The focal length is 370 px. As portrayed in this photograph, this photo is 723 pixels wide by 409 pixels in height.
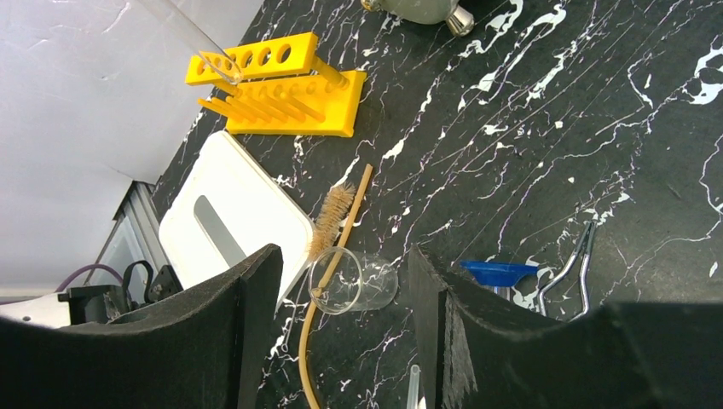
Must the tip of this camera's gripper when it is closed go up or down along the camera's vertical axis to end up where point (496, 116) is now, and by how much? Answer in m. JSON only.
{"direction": "up", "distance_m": 0.101}

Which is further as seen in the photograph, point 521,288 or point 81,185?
point 81,185

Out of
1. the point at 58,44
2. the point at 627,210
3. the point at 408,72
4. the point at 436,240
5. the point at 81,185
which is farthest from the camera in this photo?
the point at 81,185

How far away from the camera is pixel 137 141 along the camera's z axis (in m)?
0.665

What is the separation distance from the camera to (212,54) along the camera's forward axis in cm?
45.2

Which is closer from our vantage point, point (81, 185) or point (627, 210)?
point (627, 210)

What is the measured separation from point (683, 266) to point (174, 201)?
627 mm

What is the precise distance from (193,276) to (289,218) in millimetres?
193

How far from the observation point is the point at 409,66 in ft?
1.318

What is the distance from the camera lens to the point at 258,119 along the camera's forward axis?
50.9 centimetres

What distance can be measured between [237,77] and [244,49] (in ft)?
0.105

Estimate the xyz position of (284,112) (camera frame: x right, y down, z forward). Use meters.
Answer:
(-0.098, -0.121, 0.466)

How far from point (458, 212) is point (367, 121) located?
0.505ft

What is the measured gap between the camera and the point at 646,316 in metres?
0.033

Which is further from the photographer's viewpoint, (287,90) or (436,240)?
(287,90)

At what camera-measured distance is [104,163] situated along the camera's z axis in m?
0.655

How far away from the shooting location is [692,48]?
263 millimetres

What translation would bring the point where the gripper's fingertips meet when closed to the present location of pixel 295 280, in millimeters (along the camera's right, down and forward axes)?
(-70, 67, 280)

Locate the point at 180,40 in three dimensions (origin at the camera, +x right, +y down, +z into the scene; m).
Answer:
(-0.300, -0.277, 0.605)

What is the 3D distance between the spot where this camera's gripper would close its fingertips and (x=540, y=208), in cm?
21.6

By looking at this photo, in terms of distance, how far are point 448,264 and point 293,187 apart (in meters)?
0.225

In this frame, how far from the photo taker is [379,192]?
392 mm

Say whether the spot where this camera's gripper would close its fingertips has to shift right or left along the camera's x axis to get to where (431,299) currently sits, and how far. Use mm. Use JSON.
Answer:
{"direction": "right", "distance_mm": 27}

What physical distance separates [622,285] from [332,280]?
0.260m

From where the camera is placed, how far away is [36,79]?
52.7cm

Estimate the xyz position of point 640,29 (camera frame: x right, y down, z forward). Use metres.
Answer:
(0.216, -0.139, 0.284)

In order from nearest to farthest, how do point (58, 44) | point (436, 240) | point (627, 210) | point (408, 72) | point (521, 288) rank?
point (627, 210), point (521, 288), point (436, 240), point (408, 72), point (58, 44)
